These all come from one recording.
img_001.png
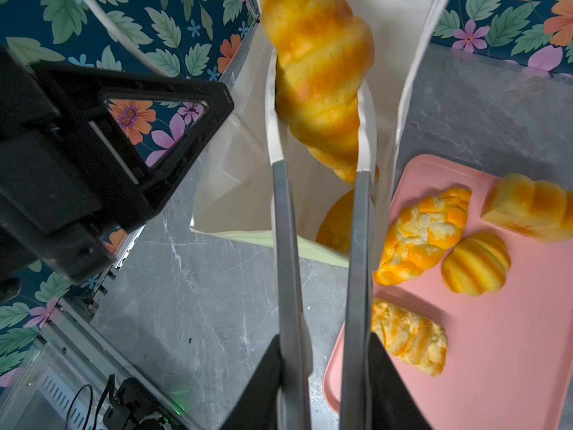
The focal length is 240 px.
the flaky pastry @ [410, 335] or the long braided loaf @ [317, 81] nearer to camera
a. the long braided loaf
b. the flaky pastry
a
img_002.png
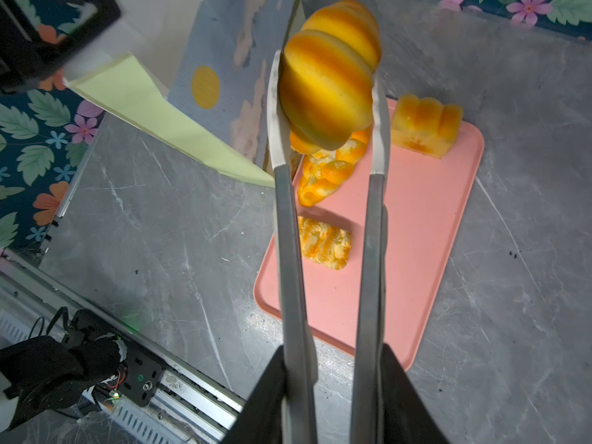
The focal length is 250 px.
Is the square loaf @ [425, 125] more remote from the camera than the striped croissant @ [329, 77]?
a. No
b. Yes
b
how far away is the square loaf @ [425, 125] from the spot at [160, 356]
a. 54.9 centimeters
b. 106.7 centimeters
a
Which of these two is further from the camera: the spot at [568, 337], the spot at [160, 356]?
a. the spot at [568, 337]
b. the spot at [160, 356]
b
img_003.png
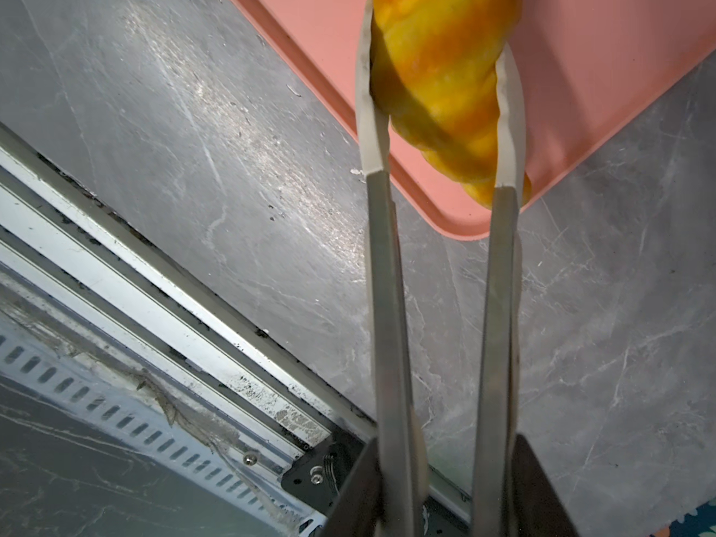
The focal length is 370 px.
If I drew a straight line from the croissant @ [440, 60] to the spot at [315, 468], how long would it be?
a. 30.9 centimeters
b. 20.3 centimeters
a
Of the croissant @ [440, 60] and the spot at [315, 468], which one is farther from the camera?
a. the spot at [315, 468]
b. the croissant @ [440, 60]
a
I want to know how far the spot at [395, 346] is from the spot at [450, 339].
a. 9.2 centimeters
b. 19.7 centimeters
b
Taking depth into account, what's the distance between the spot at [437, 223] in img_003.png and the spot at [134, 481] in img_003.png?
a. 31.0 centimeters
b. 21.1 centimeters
a
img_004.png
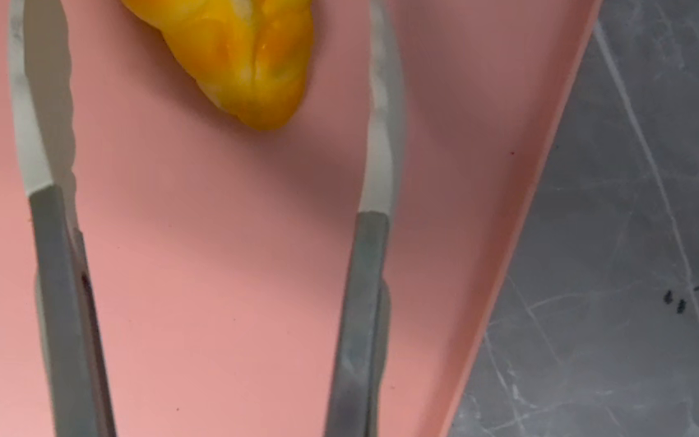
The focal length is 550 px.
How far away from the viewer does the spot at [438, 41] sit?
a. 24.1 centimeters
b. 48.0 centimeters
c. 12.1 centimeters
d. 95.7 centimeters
a
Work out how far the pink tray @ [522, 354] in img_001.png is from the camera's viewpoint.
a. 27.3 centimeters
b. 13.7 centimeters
a
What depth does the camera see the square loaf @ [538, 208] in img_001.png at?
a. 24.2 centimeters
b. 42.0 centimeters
a
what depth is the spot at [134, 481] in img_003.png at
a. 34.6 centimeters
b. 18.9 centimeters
a
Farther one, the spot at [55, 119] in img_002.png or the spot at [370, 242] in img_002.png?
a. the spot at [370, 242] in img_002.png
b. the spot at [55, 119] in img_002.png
b
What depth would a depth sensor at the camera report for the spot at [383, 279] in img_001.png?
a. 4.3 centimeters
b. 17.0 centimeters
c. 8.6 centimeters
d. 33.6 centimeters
d
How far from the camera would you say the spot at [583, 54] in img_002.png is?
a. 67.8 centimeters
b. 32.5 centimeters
b
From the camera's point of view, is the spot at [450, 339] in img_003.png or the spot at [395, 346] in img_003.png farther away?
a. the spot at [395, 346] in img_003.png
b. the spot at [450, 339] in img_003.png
b
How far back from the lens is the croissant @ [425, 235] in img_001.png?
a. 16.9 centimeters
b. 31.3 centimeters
b
